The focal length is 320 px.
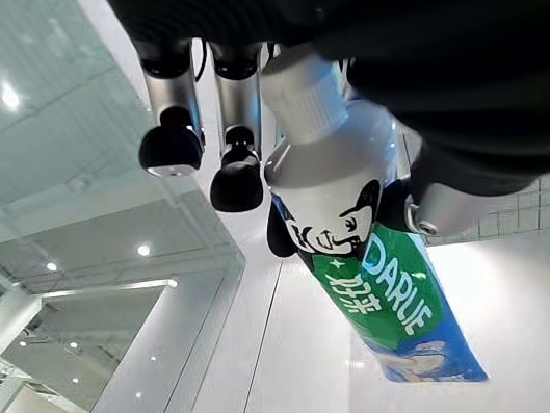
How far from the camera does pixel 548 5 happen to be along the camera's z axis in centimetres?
4.0

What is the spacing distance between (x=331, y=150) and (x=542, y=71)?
0.196 ft

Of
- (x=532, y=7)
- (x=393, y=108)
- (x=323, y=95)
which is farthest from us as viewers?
(x=323, y=95)

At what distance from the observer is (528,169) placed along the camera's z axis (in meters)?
0.071

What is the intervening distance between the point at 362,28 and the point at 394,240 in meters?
0.111

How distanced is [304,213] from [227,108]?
79 millimetres

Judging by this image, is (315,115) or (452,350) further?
(452,350)

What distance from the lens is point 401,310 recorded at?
155 millimetres

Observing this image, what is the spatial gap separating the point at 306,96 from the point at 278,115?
0.013 metres

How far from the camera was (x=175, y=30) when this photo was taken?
0.065 metres

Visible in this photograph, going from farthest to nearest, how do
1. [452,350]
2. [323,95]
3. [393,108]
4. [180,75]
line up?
[452,350]
[180,75]
[323,95]
[393,108]

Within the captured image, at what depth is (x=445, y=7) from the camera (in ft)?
0.141

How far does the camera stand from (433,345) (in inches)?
6.64

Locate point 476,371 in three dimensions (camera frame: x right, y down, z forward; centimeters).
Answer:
(12.0, 9.8, 18.7)

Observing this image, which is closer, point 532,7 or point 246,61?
point 532,7

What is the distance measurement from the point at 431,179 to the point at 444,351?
0.126 m

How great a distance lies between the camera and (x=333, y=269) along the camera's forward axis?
0.145 metres

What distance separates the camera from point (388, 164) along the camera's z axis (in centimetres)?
11.1

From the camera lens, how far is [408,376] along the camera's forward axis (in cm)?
18.9

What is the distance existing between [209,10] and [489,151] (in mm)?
61

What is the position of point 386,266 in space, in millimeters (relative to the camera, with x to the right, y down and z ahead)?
(50, 27, 143)

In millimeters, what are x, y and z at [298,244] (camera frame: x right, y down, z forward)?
(10, 17, 139)

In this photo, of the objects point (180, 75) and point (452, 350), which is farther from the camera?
point (452, 350)
